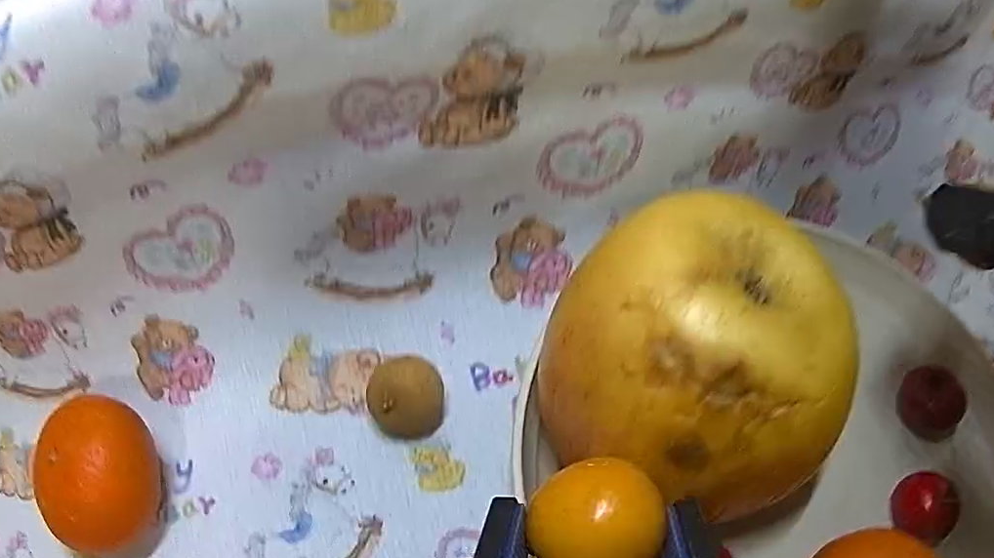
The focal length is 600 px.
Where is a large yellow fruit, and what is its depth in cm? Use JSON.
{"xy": [701, 338], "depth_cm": 12.5}
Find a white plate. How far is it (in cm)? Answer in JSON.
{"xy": [989, 557], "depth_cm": 17.8}
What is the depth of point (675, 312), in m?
0.127
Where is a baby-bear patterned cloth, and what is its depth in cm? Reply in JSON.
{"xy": [338, 117], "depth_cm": 13.5}
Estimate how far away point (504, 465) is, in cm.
18.6
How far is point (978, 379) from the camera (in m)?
0.207
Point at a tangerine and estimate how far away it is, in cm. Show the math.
Location: (599, 518)
Edges: (525, 523), (665, 523)
Size in pixels = 665 − 525 = 140 px
Physical size ≈ 2.6 cm
Distance from the camera = focal length × physical size / size in pixels = 600 × 2.6 / 140 = 11.1 cm
